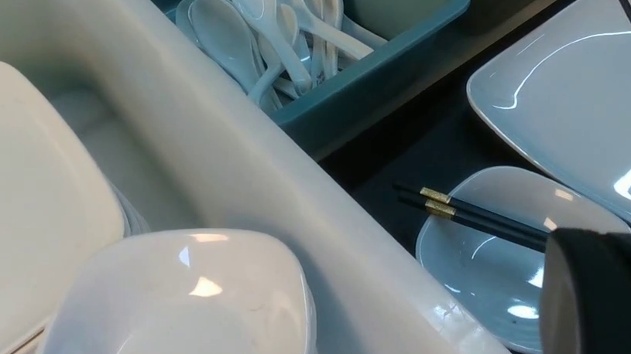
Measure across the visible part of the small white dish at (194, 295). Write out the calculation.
Physical span ≈ 11.7 cm
Opposite edges: (66, 296), (311, 296)
Span in pixels = 311 − 66 = 245 px
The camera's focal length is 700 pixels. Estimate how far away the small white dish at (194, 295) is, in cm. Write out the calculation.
Depth = focal length × physical span ÷ span in pixels = 700 × 11.7 ÷ 245 = 33.4 cm
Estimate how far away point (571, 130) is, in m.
0.557
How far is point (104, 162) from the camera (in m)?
0.546
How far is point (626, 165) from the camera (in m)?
0.528
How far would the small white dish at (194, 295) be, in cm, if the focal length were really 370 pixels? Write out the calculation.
Depth = focal length × physical span ÷ span in pixels = 370 × 11.7 ÷ 245 = 17.7 cm
